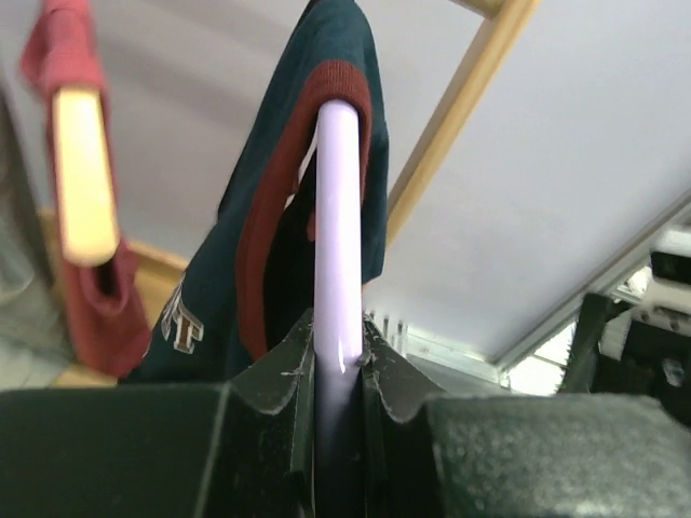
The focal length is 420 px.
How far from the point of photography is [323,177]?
112 mm

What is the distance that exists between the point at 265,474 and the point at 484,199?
60.6cm

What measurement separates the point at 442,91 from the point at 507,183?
0.544 feet

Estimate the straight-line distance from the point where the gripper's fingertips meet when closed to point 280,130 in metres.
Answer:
0.08

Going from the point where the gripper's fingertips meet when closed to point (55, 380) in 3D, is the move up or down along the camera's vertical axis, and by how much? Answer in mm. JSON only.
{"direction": "down", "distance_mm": 120}

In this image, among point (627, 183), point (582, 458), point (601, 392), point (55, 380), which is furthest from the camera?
point (627, 183)

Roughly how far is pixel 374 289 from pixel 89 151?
58.1cm

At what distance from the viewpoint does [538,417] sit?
0.03 metres

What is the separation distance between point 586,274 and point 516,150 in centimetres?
26.1

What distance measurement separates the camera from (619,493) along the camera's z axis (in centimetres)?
2.9

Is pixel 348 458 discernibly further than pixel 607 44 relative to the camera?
No

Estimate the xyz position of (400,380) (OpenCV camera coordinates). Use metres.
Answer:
(0.011, 0.023, 0.084)

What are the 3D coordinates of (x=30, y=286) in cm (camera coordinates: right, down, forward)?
(-32.0, 2.4, 42.1)

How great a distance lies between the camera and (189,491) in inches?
1.25

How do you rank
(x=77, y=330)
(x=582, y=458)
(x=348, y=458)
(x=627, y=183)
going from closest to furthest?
(x=582, y=458) → (x=348, y=458) → (x=77, y=330) → (x=627, y=183)

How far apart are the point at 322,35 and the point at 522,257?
0.61 meters

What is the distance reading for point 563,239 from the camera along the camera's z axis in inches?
25.02

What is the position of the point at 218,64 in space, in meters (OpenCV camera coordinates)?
(-0.161, -0.250, 0.525)

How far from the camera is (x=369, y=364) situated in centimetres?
9.5

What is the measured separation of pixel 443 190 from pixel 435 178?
0.02m

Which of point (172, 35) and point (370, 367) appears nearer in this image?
point (370, 367)

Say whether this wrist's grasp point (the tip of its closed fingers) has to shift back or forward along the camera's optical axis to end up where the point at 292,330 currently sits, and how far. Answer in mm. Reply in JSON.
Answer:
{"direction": "back", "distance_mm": 33}

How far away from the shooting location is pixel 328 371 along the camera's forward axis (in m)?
0.10

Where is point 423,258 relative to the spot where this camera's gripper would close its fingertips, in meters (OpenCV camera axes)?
(0.130, -0.027, 0.554)

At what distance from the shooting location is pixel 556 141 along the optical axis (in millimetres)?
539

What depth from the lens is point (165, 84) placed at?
0.55 meters

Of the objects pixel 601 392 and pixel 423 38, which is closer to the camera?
pixel 601 392
